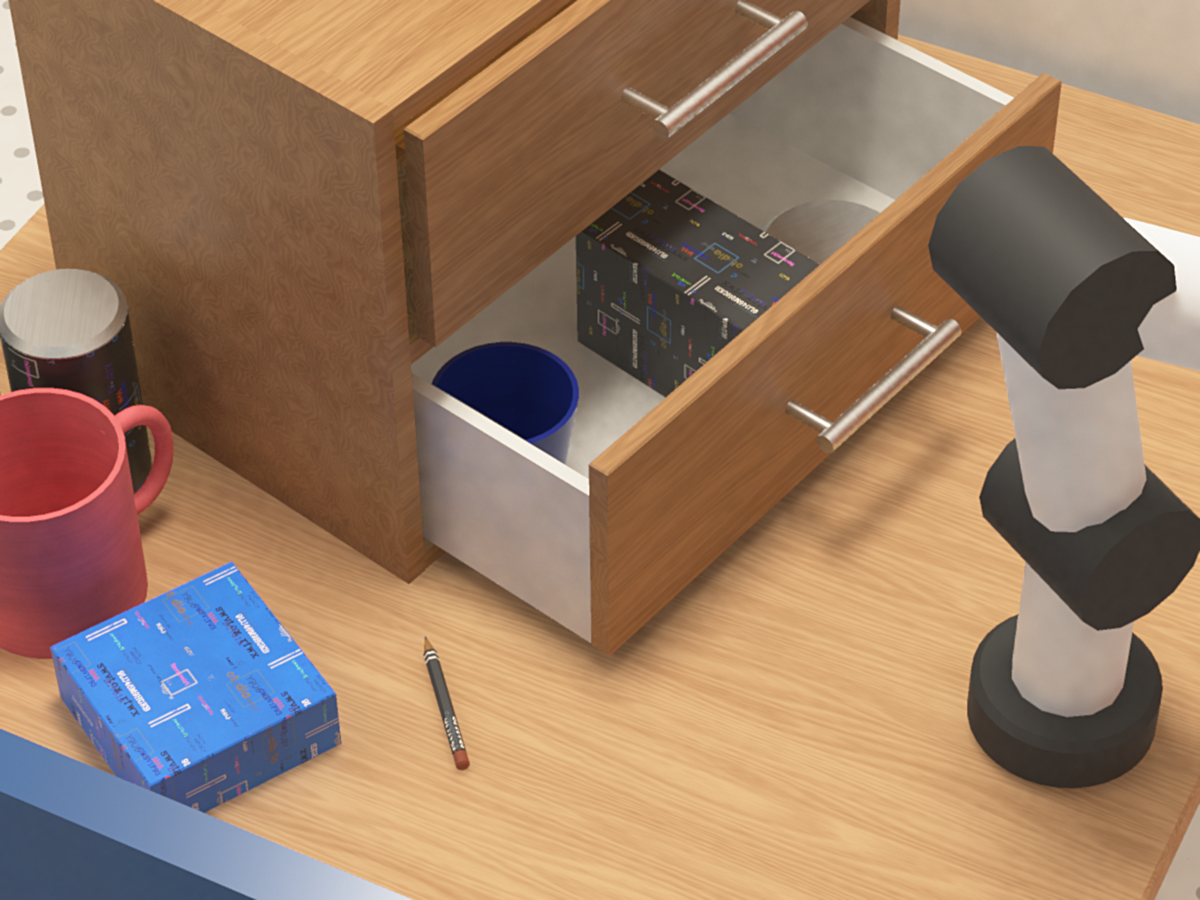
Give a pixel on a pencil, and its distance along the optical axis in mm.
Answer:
(445, 706), 1578 mm

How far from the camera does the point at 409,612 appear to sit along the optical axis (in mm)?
1630

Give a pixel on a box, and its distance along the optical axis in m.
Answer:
[198, 692], 1.542 m

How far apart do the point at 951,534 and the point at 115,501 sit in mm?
435

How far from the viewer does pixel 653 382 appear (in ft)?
5.623

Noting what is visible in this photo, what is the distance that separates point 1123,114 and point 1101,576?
0.542 m

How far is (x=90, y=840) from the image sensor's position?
937mm

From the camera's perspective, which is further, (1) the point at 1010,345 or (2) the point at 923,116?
(2) the point at 923,116

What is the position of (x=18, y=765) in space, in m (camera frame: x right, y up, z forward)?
(-0.174, -0.094, 0.950)

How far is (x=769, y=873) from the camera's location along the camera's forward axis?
59.57 inches

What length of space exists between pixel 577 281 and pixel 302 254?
227 mm

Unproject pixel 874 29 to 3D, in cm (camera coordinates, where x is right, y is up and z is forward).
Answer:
(15.3, 23.4, 176.7)

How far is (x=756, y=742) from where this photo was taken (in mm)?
1569

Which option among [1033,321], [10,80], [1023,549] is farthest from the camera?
[10,80]

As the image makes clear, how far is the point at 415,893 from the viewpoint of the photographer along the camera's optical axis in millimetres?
1507

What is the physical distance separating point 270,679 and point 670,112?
13.30 inches

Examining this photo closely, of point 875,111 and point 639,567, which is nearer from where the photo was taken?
point 639,567

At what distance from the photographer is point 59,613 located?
62.47 inches

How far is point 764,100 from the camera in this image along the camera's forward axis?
185.3 centimetres
